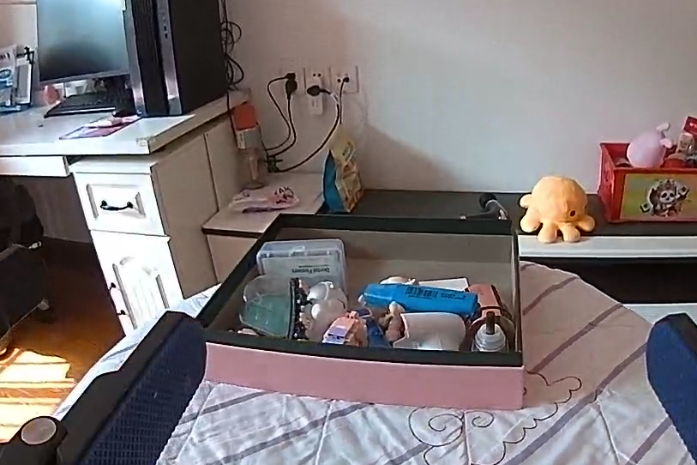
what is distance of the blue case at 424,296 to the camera The camera is 45.2 cm from the blue case at 424,296.
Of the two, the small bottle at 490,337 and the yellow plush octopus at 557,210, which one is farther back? The yellow plush octopus is further away.
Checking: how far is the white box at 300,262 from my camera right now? The camera is 51.7 cm from the white box at 300,262.
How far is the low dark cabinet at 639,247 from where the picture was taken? Approximately 122.7 cm.
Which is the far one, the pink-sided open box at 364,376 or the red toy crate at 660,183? That's the red toy crate.
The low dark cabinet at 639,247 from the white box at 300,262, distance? The distance is about 97.4 cm.
